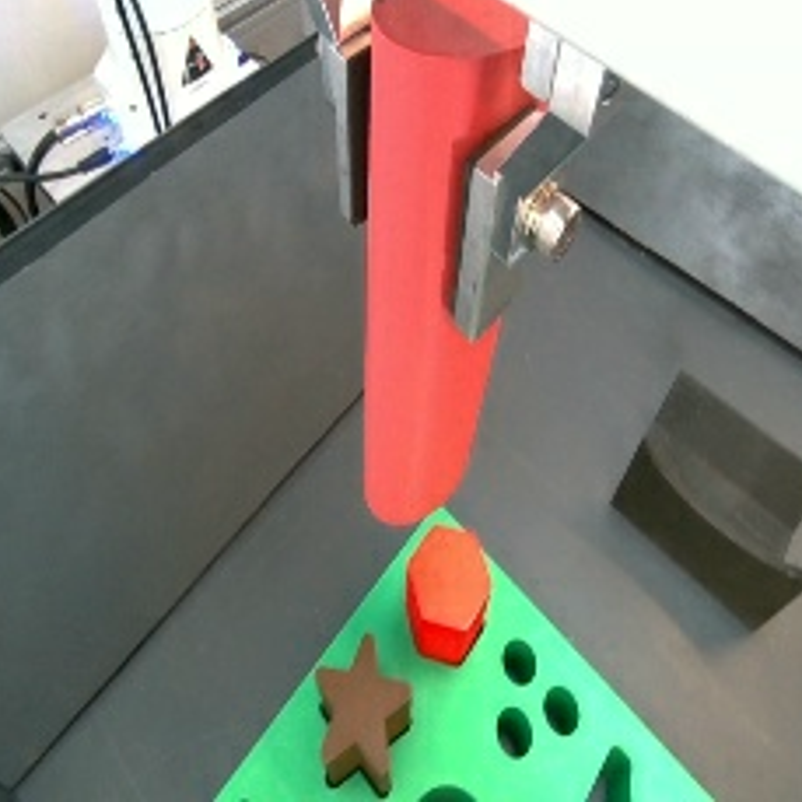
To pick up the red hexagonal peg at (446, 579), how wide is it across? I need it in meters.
About 0.047 meters.
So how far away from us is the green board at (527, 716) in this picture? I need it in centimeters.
About 33.4 centimeters.
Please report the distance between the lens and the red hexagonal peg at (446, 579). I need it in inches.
About 12.7 inches.
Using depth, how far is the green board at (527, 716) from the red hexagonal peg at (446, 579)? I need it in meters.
About 0.085 meters.
